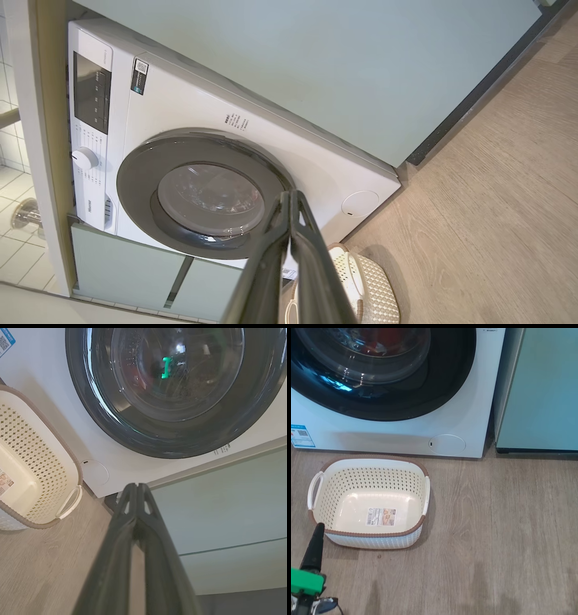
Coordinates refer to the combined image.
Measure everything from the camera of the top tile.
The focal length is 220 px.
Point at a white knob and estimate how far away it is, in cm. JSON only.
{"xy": [84, 158], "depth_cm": 52.3}
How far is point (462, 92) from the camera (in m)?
0.485
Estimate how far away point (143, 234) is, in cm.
70.2
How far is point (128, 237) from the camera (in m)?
0.700
